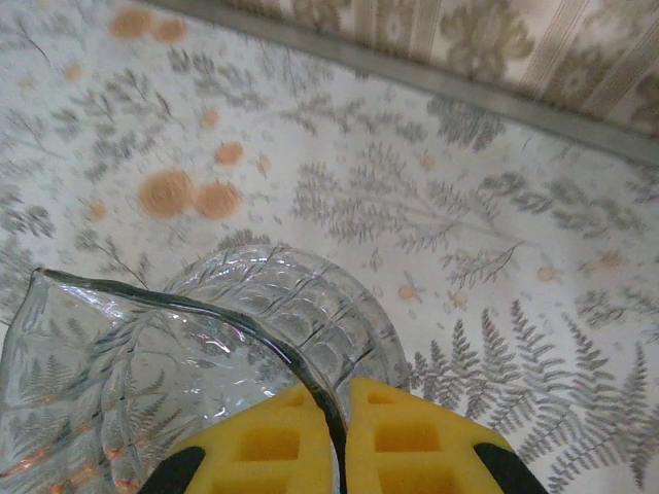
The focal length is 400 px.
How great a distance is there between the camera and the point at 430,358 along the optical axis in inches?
9.54

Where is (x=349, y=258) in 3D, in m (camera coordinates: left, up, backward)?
(-0.011, -0.008, -0.267)

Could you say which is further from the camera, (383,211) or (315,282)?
(383,211)

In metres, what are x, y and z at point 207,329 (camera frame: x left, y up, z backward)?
(0.036, -0.024, -0.116)

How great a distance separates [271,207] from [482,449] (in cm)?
24.0

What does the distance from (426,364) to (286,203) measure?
14.2 centimetres

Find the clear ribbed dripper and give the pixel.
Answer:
[206, 329]

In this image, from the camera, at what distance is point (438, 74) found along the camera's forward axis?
1.058 ft

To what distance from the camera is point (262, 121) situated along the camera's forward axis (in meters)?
0.31

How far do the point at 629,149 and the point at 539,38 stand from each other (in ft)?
0.33

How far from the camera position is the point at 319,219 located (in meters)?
0.28

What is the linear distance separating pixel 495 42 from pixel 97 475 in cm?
33.3

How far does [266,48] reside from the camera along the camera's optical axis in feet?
1.09

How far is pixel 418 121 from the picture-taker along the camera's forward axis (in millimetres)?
298

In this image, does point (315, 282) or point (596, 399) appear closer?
point (315, 282)

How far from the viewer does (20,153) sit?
0.32m

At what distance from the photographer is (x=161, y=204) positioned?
29.2 centimetres

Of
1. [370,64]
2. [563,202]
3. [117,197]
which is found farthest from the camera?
[370,64]
